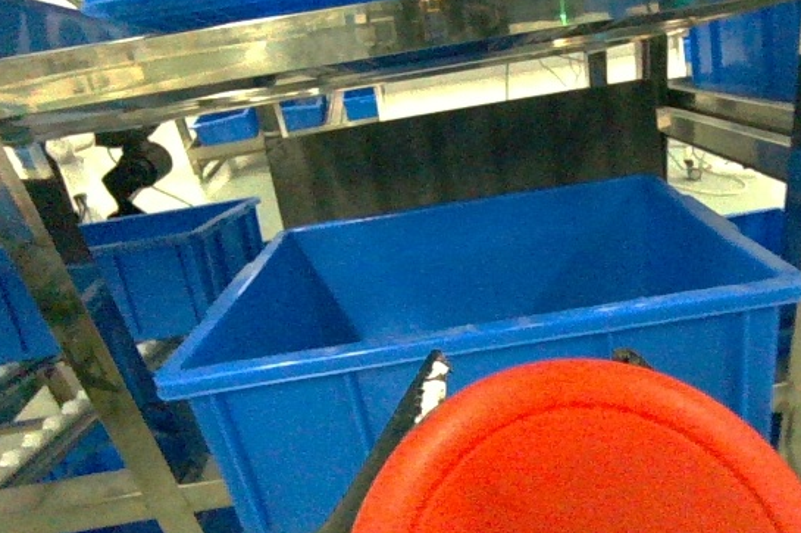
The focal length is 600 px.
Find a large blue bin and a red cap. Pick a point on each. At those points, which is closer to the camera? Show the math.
Large blue bin: pixel (300, 361), depth: about 40.5 cm
Red cap: pixel (569, 469), depth: about 8.7 cm
Depths: 8.7 < 40.5
Closer: red cap
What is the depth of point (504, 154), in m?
0.73
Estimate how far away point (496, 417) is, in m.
0.09
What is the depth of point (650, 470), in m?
0.08
